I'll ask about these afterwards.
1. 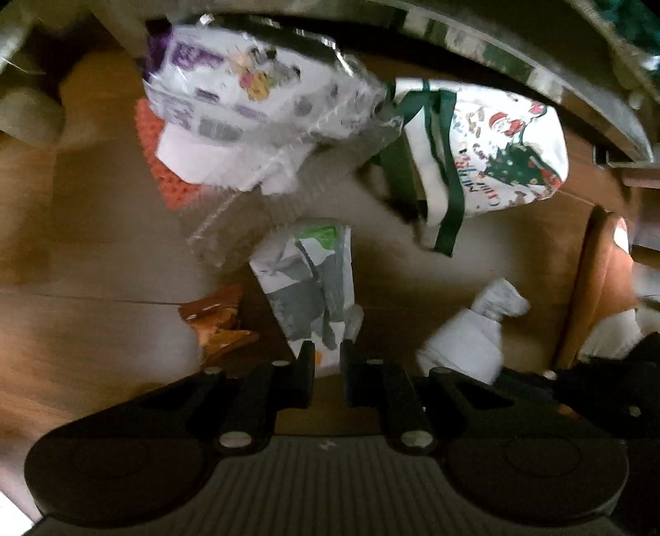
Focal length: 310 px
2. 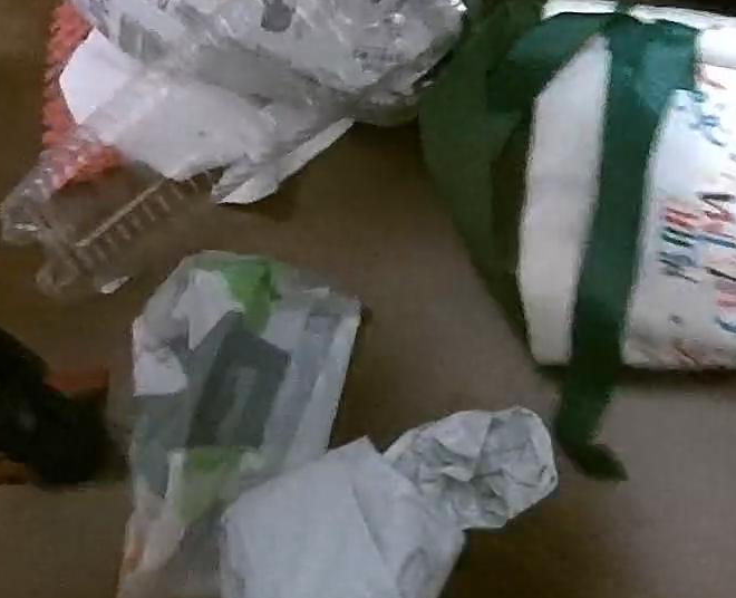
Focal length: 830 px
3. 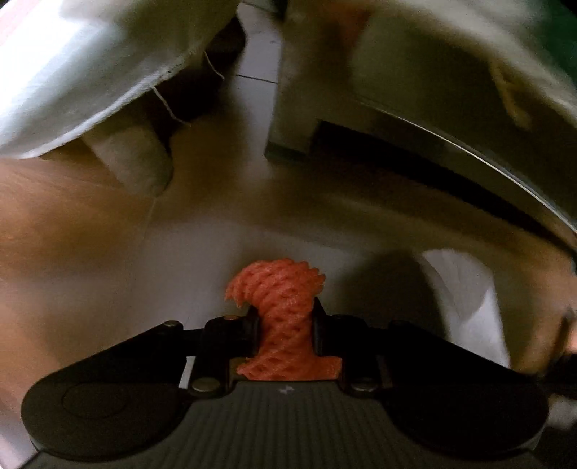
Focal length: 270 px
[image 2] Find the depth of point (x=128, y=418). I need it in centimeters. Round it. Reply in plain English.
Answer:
It's roughly 31 cm from the lens.
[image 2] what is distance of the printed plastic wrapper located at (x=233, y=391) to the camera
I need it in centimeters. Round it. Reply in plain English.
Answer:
It's 26 cm away.
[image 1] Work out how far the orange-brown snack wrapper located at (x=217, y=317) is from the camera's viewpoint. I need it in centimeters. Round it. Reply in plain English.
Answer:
It's 23 cm away.
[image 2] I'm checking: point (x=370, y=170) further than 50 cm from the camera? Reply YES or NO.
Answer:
NO
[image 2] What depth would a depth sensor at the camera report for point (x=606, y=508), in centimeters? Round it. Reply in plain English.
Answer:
About 26 cm from the camera.
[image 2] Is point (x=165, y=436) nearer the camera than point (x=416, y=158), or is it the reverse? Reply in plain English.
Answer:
Should be point (x=165, y=436).
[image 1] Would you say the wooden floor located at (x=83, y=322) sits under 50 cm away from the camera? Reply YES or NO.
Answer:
YES
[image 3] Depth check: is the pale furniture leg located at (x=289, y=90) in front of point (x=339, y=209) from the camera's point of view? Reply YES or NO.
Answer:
YES
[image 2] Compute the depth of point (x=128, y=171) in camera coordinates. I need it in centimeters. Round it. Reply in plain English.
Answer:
Point (x=128, y=171) sits about 32 cm away.
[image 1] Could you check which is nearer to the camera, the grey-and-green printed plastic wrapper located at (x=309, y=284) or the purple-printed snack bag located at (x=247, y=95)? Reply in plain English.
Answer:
The purple-printed snack bag, it seems.
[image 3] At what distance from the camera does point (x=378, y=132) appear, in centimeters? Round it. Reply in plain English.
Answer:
About 16 cm.
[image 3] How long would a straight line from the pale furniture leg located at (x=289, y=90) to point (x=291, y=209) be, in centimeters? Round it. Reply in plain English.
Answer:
12 cm or so.
